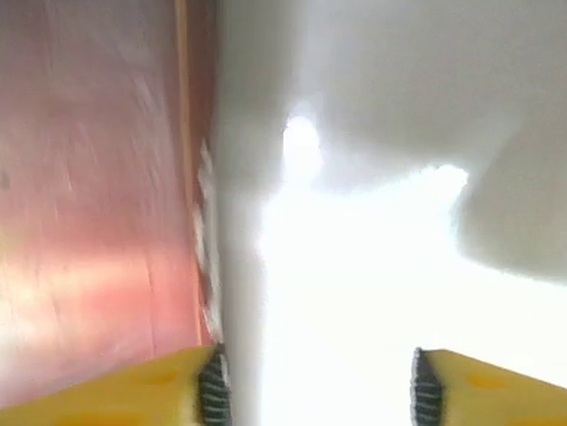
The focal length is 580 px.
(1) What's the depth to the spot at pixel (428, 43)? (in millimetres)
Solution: Roughly 88mm from the viewpoint.
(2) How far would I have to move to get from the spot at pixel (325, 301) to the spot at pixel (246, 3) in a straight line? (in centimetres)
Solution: It comes to 6.3cm.
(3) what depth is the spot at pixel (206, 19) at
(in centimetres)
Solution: About 9.9cm.
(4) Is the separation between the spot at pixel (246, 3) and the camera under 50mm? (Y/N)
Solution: N
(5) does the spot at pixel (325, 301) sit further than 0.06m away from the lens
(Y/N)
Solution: Y
